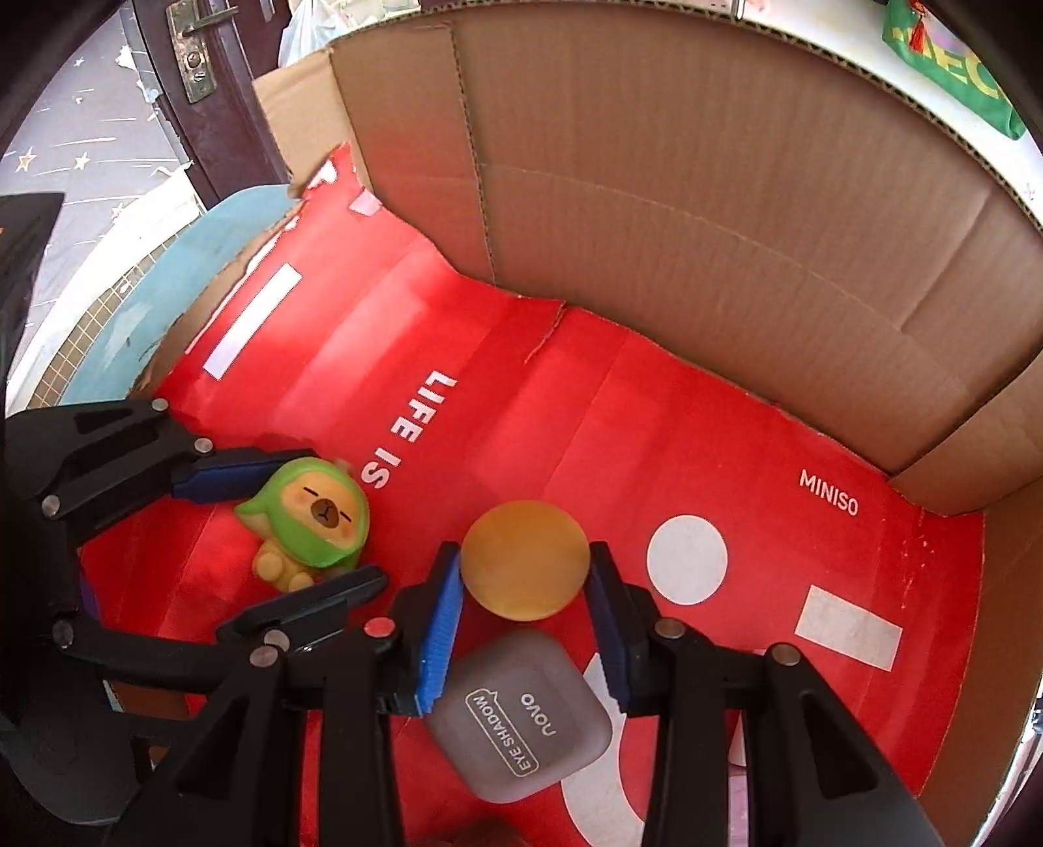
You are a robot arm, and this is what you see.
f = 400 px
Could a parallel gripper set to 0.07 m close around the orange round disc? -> yes
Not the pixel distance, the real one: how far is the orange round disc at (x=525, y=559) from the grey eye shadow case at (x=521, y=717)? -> My estimate is 0.046 m.
